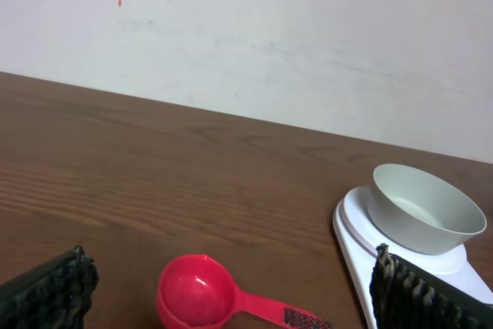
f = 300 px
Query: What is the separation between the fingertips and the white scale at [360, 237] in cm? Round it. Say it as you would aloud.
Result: Twenty-six centimetres.
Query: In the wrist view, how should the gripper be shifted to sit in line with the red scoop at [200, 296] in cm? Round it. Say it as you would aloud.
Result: Three centimetres to the left; fourteen centimetres down.
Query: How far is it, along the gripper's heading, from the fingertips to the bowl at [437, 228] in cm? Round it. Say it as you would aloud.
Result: Fifteen centimetres.
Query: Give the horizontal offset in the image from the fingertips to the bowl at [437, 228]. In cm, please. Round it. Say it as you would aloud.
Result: Nineteen centimetres to the right.
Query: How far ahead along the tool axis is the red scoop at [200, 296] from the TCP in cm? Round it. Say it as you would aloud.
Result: Eleven centimetres.
